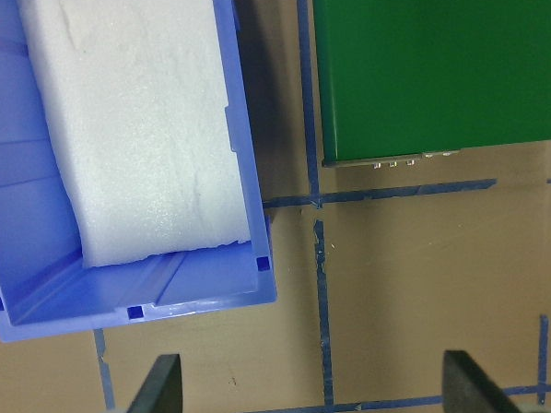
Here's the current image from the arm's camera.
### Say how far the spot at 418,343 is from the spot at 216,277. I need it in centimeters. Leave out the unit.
25.5

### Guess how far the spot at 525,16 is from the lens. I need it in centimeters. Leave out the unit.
33.6

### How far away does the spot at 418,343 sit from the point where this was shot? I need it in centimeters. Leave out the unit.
46.2

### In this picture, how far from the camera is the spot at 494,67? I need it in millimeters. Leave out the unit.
342

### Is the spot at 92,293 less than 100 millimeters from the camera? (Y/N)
N

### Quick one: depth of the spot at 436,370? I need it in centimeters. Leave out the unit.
46.8

